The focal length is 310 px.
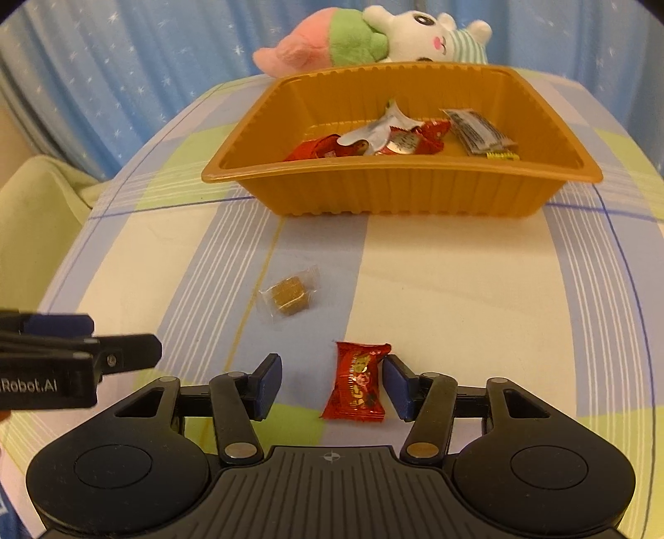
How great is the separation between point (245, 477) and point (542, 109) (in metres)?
0.297

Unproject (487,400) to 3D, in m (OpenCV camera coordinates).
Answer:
(0.046, 0.033, 0.078)

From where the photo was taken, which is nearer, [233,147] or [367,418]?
[367,418]

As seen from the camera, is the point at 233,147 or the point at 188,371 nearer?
the point at 188,371

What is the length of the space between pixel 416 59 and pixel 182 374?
0.437 metres

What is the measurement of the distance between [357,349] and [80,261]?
1.237 feet

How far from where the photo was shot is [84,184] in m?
0.913

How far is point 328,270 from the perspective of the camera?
8.56 inches

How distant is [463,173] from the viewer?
16.7cm

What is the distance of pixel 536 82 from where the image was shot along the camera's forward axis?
1.140 ft

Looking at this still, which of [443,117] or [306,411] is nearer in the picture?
[306,411]

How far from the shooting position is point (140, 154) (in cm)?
43.5

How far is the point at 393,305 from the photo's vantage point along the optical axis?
0.192 metres

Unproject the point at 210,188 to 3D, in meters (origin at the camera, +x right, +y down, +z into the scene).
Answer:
(-0.133, -0.109, 0.311)

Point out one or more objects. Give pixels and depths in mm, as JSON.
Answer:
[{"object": "tray", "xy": [398, 194], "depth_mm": 203}, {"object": "brown candy", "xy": [289, 294], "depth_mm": 201}, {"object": "red candy", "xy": [357, 382], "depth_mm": 153}]

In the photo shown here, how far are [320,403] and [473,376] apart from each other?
88 millimetres

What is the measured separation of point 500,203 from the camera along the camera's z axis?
192mm

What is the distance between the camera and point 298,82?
29.8cm
